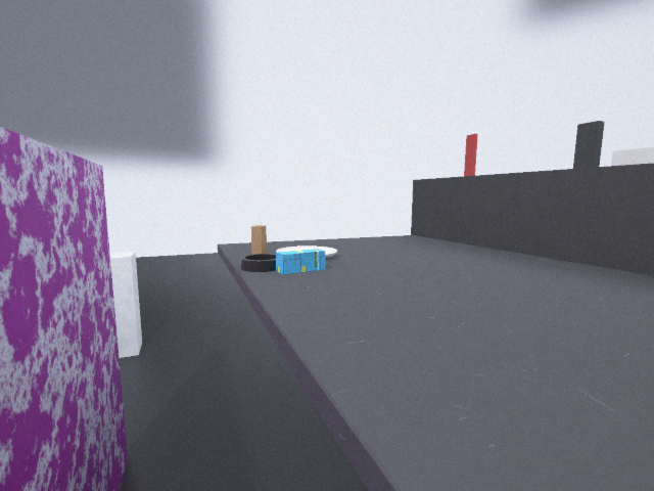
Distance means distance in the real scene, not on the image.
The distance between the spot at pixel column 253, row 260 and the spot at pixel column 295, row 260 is 9 cm.
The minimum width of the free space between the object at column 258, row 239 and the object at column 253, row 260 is 5 cm.
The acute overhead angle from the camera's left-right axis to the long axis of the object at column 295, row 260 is 32 degrees.
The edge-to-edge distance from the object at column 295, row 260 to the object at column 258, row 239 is 15 cm.
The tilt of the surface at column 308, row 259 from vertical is 0 degrees.
